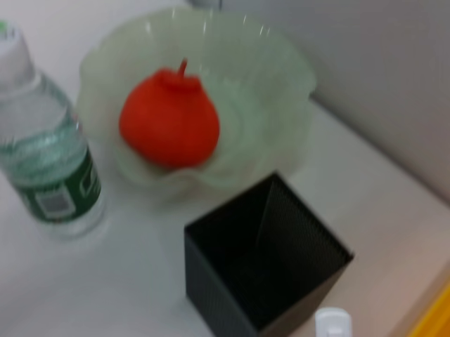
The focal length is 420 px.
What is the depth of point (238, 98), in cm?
44.9
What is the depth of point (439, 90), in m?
0.352
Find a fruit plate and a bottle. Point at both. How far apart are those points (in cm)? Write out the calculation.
Fruit plate: at (258, 80), depth ~ 44.4 cm
Bottle: at (46, 159), depth ~ 27.6 cm
Gap across the image ~ 17.2 cm
Depth gap = 44.4 - 27.6 = 16.8 cm
Distance = sqrt(gap across the image**2 + depth gap**2) = sqrt(17.2**2 + 16.8**2) = 24.0 cm
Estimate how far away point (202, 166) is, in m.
0.393
